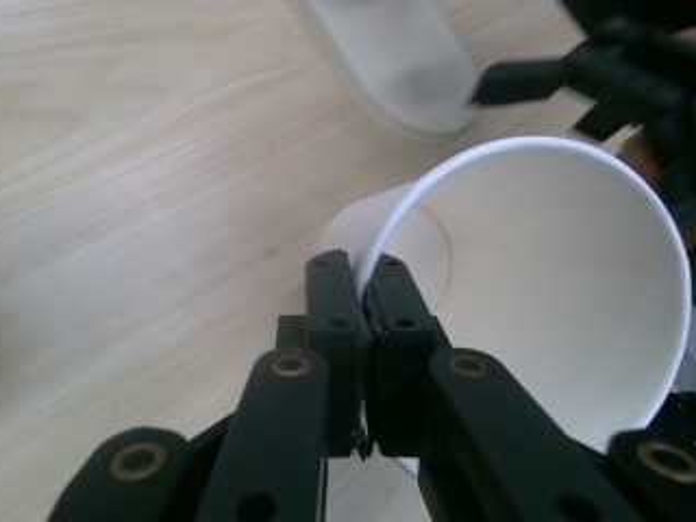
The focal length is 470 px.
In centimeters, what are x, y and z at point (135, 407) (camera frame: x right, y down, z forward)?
(-7.4, 5.2, 15.9)

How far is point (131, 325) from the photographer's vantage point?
16.8 centimetres

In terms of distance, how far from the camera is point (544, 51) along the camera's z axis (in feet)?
1.32

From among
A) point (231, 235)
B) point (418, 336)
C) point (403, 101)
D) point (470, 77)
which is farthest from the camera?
point (470, 77)

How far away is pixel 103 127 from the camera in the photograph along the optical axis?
0.613ft

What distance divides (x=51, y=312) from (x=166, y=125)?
9.3 cm

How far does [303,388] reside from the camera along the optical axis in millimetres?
67

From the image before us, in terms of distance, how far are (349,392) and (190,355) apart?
0.11 meters

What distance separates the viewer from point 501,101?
0.23 meters

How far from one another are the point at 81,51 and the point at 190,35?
0.05m

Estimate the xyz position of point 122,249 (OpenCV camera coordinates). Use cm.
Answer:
(-8.7, -0.5, 17.5)

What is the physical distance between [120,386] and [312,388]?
0.398ft

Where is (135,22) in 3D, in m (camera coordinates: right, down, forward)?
(-0.099, -0.111, 0.211)

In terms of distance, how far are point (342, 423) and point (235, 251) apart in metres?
0.13

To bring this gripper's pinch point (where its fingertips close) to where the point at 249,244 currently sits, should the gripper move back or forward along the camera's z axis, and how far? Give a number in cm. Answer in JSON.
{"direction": "forward", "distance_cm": 8.9}

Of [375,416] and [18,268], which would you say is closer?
[375,416]

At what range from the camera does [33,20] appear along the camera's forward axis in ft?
0.61

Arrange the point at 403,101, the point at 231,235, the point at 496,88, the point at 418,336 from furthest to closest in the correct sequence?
the point at 403,101 → the point at 496,88 → the point at 231,235 → the point at 418,336

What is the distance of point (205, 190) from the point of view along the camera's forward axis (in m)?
0.20

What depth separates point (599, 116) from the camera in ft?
0.77

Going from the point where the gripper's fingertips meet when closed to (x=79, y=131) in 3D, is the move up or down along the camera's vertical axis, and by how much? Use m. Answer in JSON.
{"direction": "up", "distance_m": 0.060}

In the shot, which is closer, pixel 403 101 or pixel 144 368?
pixel 144 368

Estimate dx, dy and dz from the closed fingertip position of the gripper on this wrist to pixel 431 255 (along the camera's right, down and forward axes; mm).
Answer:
(36, -10, 94)

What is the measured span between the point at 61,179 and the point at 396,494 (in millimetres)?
184

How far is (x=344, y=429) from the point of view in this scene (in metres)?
0.08

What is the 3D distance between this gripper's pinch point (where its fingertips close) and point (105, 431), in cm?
10.3

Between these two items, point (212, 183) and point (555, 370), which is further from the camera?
point (212, 183)
